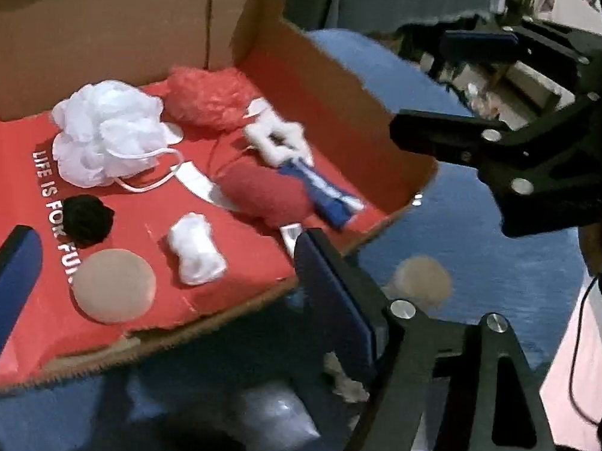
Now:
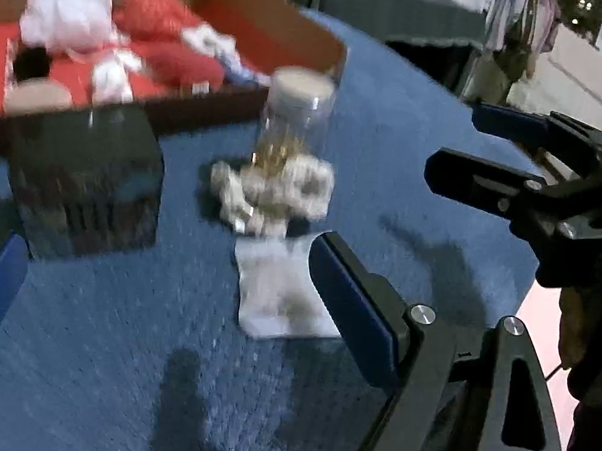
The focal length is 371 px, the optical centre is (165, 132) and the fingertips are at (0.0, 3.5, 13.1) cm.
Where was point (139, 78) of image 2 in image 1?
[212, 209]
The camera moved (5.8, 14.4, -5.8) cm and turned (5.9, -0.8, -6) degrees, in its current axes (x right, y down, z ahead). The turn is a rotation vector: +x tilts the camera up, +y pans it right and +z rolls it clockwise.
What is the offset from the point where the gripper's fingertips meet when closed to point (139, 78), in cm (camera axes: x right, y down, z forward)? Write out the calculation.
In image 1: (212, 209)
Lens distortion: small
With the camera's turn undone = (212, 209) rotated by (-5.9, 0.8, 6) degrees = (208, 255)
Parallax in y = 255 − 78 = 177 px
Pixels from centre = 255 − 132 = 123 px
Depth = (focal length × move down − pixels from centre × move ahead) ÷ parallax = (371 × 14.4 − 123 × (-5.8)) ÷ 177 = (5342.4 − (-713.4)) ÷ 177 = 6055.8 ÷ 177 = 34.2 cm
Right of the camera = (x − centre x) × depth ÷ focal length = (139 − 165) × 34.2 ÷ 371 = -2.4 cm
Down from the camera = (y − centre y) × depth ÷ focal length = (78 − 132) × 34.2 ÷ 371 = -5.0 cm
Offset = (right, down, depth) − fingertips = (-2.4, -5.0, 34.2) − (0.0, 3.5, 13.1) = (-2.4, -8.5, 21.1) cm
Is that point where the fingertips would close? no
